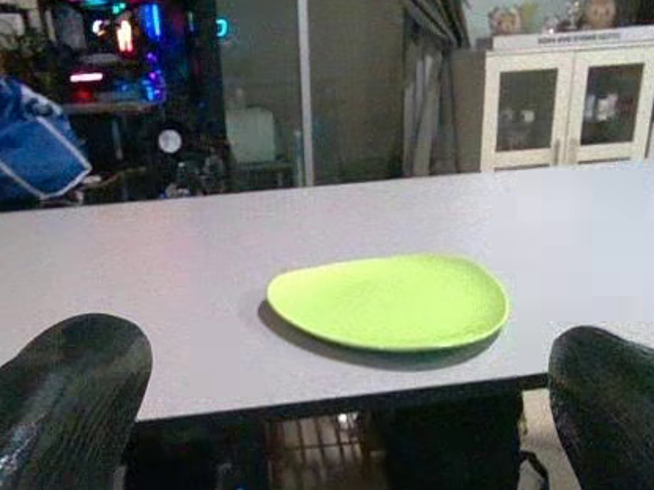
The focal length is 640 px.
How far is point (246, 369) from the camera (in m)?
0.477
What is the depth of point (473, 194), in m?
0.928
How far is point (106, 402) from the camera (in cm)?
8.4
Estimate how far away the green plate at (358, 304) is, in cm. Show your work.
True size ~ 20.3 cm
Opposite edges: (267, 304), (509, 304)
Size in pixels = 509 - 267 = 242 px
Distance = focal length * true size / size in pixels = 640 * 20.3 / 242 = 53.7 cm
